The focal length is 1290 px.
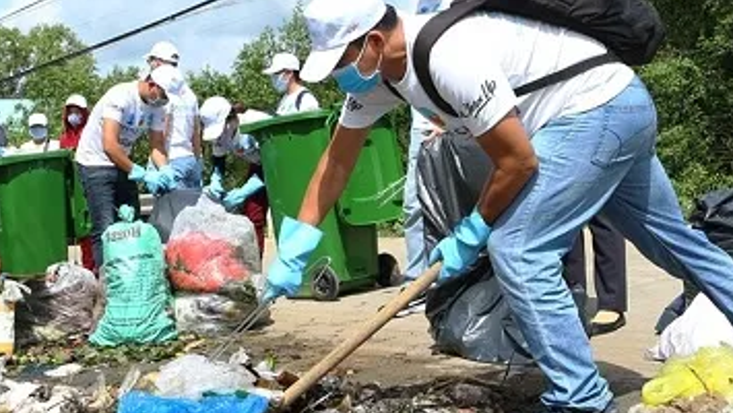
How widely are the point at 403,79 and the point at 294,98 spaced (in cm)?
493

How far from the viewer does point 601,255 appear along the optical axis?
569 cm

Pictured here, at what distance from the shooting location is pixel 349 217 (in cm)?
757

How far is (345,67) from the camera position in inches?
153

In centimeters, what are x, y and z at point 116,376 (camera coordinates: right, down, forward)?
(-111, 76, 578)

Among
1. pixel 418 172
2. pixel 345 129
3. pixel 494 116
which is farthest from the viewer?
pixel 418 172

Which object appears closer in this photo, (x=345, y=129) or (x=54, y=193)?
(x=345, y=129)

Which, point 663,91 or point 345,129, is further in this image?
point 663,91

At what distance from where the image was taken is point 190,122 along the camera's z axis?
8140 millimetres

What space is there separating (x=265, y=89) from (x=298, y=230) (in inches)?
749

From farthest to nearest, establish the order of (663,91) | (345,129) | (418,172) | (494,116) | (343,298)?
(663,91) → (343,298) → (418,172) → (345,129) → (494,116)

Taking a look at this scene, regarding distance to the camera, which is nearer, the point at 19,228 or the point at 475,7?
the point at 475,7

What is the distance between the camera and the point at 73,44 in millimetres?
52412

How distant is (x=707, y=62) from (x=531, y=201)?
14793mm

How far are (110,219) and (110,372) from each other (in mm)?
2039

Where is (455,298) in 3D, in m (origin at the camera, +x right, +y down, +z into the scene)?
(0.37, 0.38, 5.40)

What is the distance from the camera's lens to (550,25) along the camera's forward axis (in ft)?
13.0

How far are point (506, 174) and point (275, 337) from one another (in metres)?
3.05

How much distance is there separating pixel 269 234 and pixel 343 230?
6180 millimetres

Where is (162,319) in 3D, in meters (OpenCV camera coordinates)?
(-1.03, 0.56, 6.50)

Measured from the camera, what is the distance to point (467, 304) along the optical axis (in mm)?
5348

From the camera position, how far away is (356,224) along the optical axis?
299 inches

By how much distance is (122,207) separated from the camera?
276 inches
